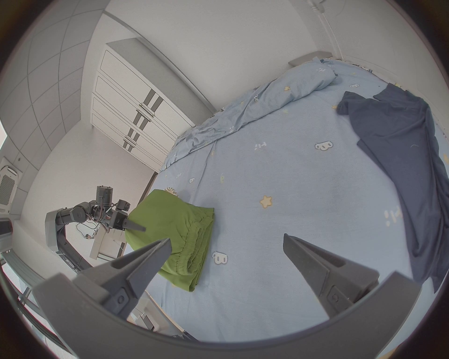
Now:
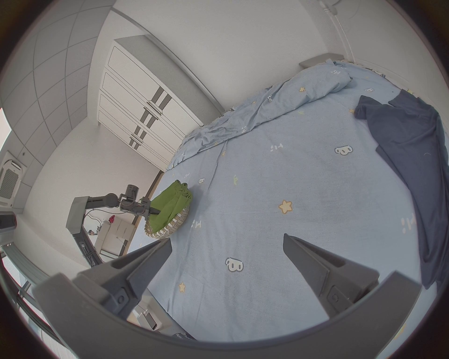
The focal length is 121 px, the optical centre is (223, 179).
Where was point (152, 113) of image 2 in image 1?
[145, 115]
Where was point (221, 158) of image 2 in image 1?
[210, 158]
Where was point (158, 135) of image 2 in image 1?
[151, 137]
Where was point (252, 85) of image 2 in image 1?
[242, 85]
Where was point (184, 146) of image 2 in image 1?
[176, 147]
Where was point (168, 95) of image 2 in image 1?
[159, 97]
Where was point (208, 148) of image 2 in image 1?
[199, 148]
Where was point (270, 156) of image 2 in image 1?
[254, 154]
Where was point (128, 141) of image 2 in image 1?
[121, 144]
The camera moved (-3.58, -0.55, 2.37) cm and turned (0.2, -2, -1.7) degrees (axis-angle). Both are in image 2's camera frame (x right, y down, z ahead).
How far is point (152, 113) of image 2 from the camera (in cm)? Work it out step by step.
In image 1: (145, 115)
Lens distortion: too large to triangulate
Estimated depth ≈ 128.6 cm
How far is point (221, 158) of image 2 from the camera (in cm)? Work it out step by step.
In image 1: (210, 158)
Lens distortion: small
Without the rotation = (210, 158) rotated by (-0.2, 2, 1.7) degrees = (215, 158)
Disparity in x = 215 − 221 = -6 px, too small to triangulate
Estimated depth ≈ 64.5 cm
